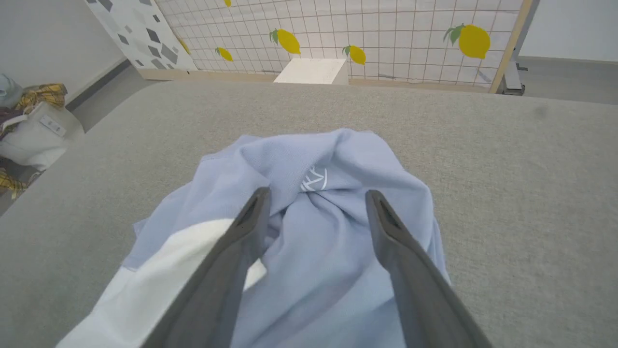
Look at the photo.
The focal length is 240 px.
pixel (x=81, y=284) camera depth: 24.2 centimeters
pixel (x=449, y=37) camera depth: 65.6 centimeters
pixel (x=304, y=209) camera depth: 17.5 centimeters
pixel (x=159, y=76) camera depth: 138.8 centimeters
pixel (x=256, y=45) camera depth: 93.9 centimeters
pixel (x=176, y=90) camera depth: 47.6 centimeters
